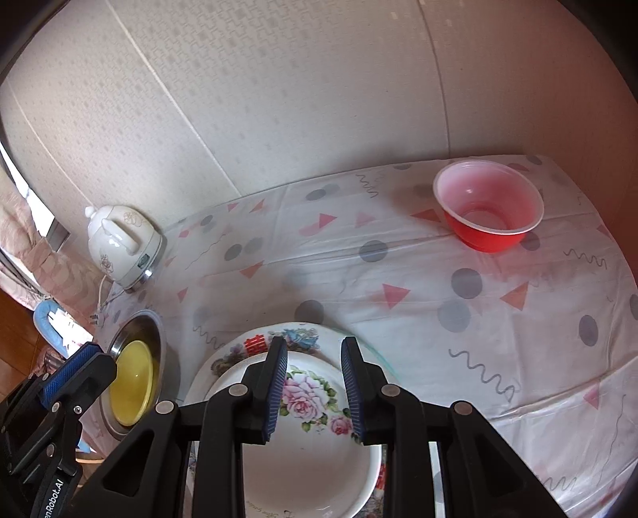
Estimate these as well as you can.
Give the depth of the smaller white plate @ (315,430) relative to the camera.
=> Around 16.1 centimeters.
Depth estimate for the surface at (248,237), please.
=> It's about 35.1 centimeters away.
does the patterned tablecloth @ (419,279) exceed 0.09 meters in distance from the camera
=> yes
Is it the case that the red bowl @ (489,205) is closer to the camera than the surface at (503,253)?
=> no
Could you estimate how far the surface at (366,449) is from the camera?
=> Roughly 12.9 centimeters.
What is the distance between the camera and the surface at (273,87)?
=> I'd estimate 27.2 centimeters.
